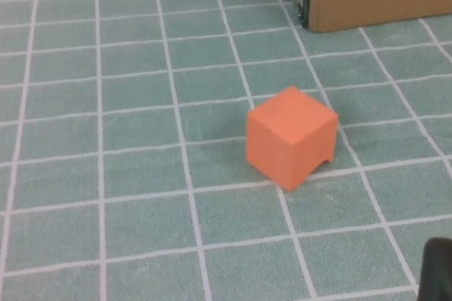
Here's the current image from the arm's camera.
Looking at the orange block @ (292, 128), how wide is it? A rough figure will do.
=> Maybe 5 centimetres.
